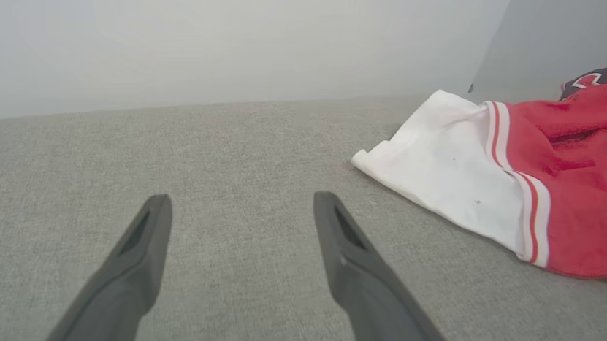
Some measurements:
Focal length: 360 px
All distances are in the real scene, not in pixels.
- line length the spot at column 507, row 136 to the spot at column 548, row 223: 7.8 centimeters
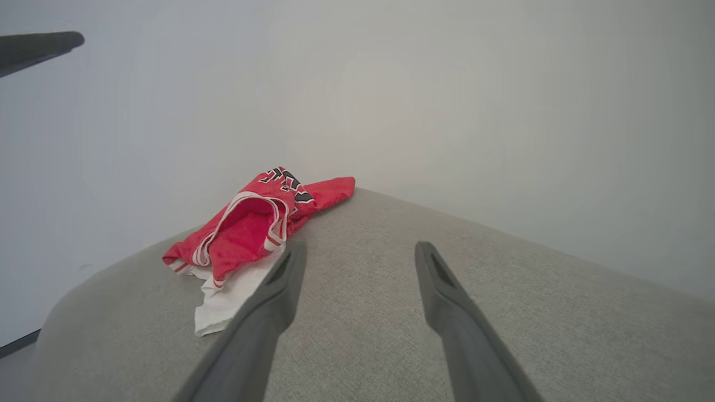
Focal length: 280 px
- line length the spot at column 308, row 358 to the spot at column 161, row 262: 26.0 centimeters
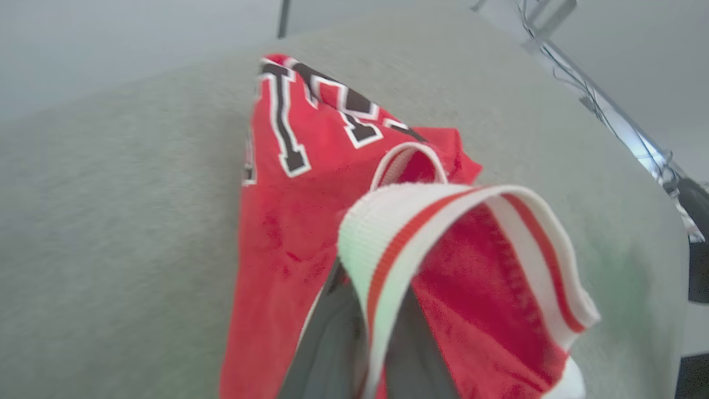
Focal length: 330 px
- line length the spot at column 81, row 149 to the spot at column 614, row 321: 40.6 centimeters
